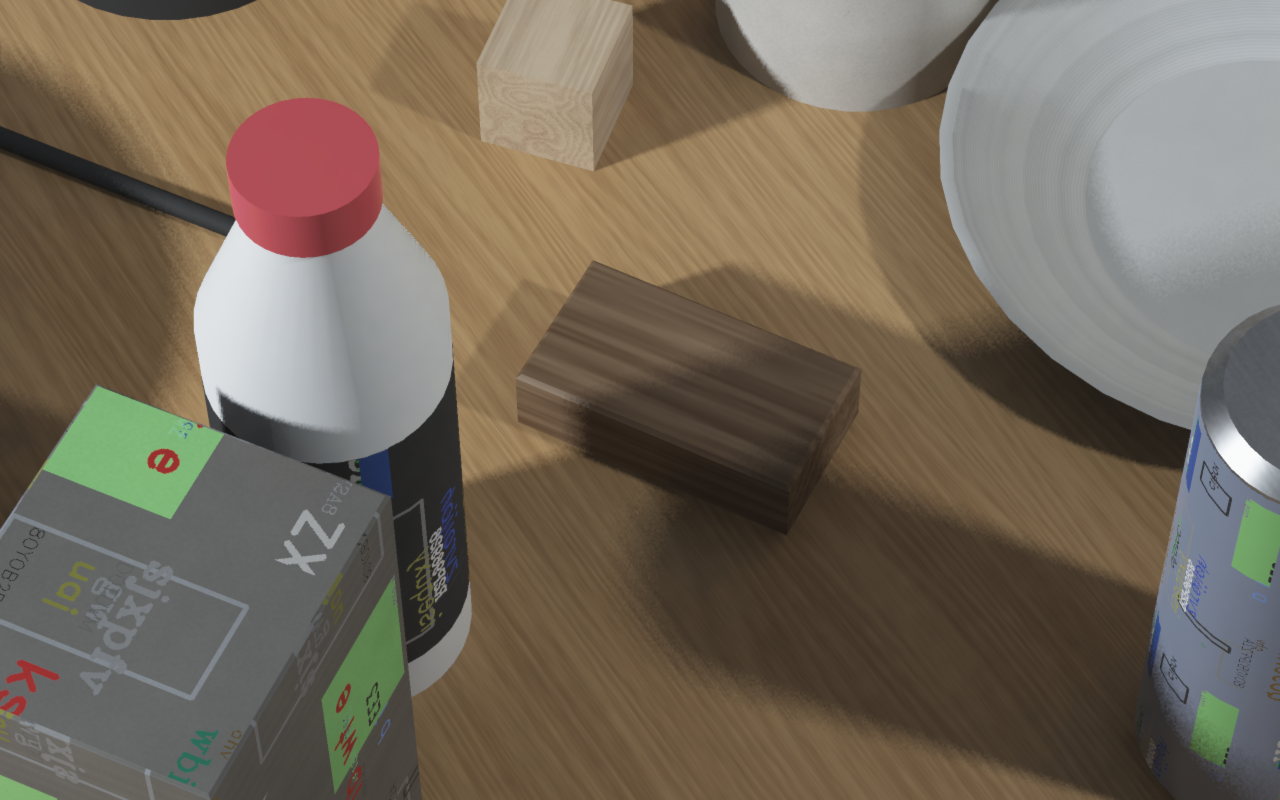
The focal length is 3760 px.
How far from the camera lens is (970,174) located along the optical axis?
921 mm

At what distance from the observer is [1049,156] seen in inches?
36.97

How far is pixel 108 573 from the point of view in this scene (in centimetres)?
73.1

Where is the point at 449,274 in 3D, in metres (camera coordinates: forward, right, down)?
(0.929, -0.047, -0.031)

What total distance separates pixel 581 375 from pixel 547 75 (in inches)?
3.34

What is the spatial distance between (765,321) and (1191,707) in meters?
0.167

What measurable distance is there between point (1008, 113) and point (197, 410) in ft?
0.704

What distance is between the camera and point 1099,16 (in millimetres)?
958

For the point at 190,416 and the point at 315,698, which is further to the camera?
the point at 190,416

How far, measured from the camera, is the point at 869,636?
0.868 m

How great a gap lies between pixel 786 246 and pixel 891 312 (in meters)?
0.033

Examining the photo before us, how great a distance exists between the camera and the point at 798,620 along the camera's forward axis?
0.871 m

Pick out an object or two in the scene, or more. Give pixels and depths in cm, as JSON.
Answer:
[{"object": "bottle", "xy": [342, 348], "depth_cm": 75.4}]

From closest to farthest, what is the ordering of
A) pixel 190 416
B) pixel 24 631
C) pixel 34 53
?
pixel 24 631
pixel 190 416
pixel 34 53

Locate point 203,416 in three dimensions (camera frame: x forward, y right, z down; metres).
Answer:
(0.905, -0.105, 0.004)

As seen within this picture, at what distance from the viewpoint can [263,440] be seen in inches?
30.45

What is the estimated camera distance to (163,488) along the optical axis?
74.3cm

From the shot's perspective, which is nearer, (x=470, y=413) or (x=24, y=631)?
(x=24, y=631)
